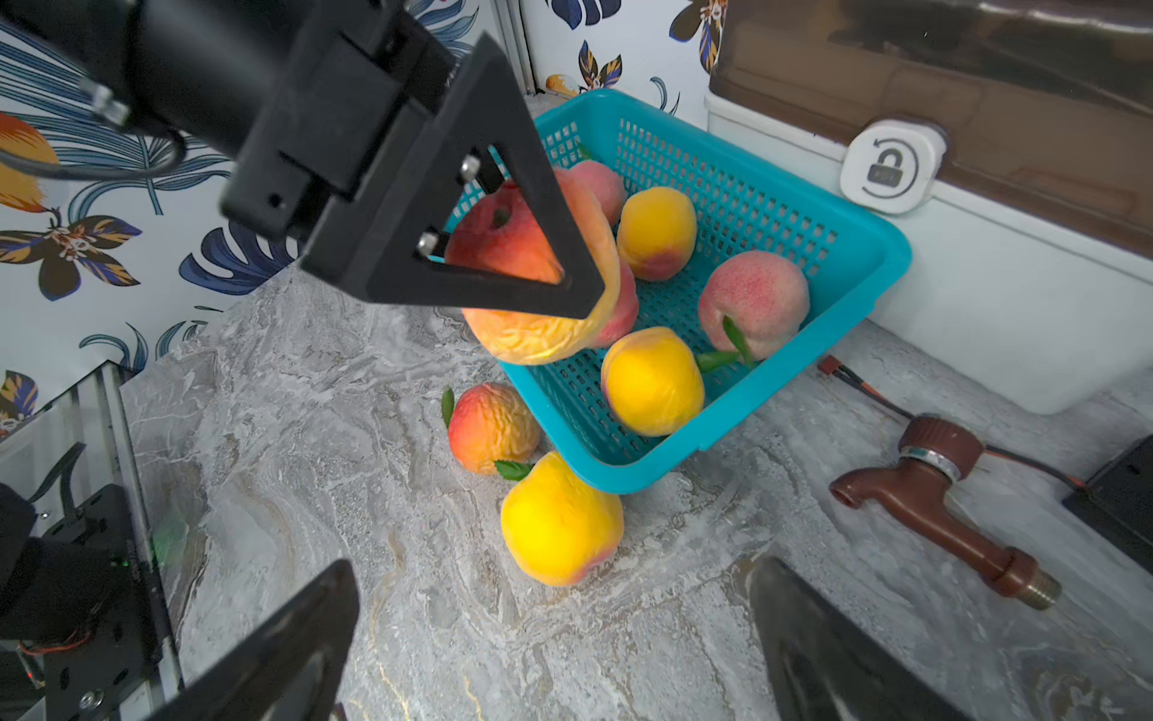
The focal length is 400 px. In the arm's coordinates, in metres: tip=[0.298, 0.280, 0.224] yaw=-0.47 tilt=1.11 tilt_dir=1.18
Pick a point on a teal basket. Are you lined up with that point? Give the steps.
Teal basket: at (780, 207)
Going straight down, the gripper lands at: (612, 643)
Gap right in the picture ≈ 0.157 m
Gap up in the picture ≈ 0.263 m
Picture right, in the arm's axes = (cos(yaw), sin(yaw)) = (cos(-0.47), sin(-0.47)) = (0.892, -0.453)
Picture up, in the arm's axes = (-sin(yaw), cos(yaw)) = (0.453, 0.892)
Move = gap right × picture right + gap up × picture up = 0.157 × (0.892, -0.453) + 0.263 × (0.453, 0.892) = (0.259, 0.163) m
Goal = tip + move = (0.298, 0.280) + (0.259, 0.163) = (0.557, 0.443) m
Distance to move = √(0.259² + 0.163²) = 0.306 m
Lined up (within 0.02 m)? 0.306 ≥ 0.02, so no
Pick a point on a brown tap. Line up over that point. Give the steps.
Brown tap: at (937, 499)
Going straight down, the gripper lands at: (612, 643)
Gap right in the picture ≈ 0.208 m
Gap up in the picture ≈ 0.069 m
Picture right, in the arm's axes = (cos(yaw), sin(yaw)) = (cos(-0.47), sin(-0.47)) = (0.892, -0.453)
Picture up, in the arm's axes = (-sin(yaw), cos(yaw)) = (0.453, 0.892)
Move = gap right × picture right + gap up × picture up = 0.208 × (0.892, -0.453) + 0.069 × (0.453, 0.892) = (0.217, -0.033) m
Goal = tip + move = (0.298, 0.280) + (0.217, -0.033) = (0.515, 0.247) m
Distance to move = √(0.217² + (-0.033)²) = 0.219 m
Lined up to begin with (within 0.02 m)? 0.219 ≥ 0.02, so no
